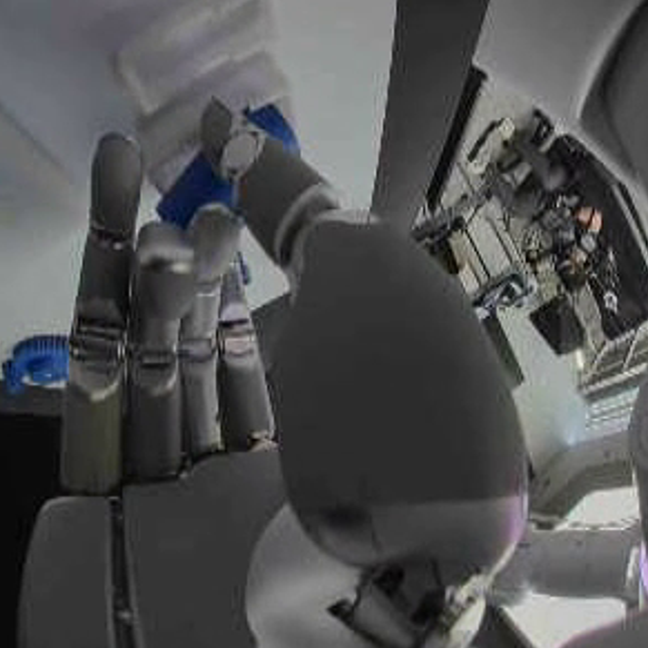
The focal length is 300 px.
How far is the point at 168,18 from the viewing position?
0.070m

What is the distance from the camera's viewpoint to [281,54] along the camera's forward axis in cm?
10.4

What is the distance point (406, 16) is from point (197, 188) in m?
0.125

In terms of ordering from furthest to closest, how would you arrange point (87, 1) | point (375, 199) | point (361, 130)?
point (375, 199) → point (361, 130) → point (87, 1)

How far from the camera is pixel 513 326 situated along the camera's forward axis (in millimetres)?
3287

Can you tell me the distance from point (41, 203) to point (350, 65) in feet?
0.527

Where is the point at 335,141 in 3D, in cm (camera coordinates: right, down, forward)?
(0.9, -8.7, 16.7)

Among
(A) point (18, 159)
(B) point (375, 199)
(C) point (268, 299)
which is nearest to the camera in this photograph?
(A) point (18, 159)

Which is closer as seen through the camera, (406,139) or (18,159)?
(18,159)

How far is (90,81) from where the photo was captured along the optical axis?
7.0 centimetres

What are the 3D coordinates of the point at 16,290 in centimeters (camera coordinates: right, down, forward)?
(-18.4, -0.9, 11.8)

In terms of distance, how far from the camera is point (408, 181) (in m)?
0.262

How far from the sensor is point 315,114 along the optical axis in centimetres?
14.2

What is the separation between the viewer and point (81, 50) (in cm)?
6.0

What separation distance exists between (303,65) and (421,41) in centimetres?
7.7

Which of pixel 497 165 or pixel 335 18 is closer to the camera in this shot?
pixel 335 18

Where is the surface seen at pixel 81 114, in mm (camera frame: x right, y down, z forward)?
(-91, -63, 77)

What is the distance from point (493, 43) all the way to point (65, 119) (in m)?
0.314

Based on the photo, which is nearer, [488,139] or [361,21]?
[361,21]

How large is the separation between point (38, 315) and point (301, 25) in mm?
219

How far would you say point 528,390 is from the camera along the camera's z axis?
324.3 centimetres

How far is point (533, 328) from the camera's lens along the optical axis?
3269 mm
